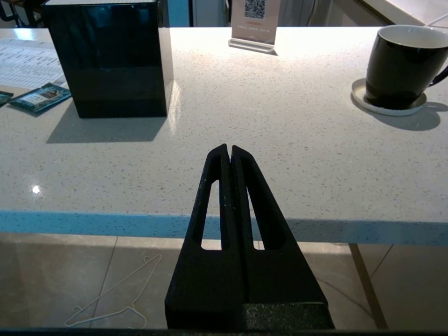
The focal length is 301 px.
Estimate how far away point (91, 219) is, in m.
0.336
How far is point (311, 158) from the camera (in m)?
0.381
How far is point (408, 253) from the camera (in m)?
0.879
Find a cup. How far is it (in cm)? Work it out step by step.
Location: (405, 64)
Opposite edges: (404, 108), (420, 27)
Size in the image = √((420 - 404)² + (108 - 27)²) = 83 px
Actual size ≈ 11.7 cm
Distance = focal length × actual size / size in the image = 301 × 11.7 / 83 = 42.4 cm
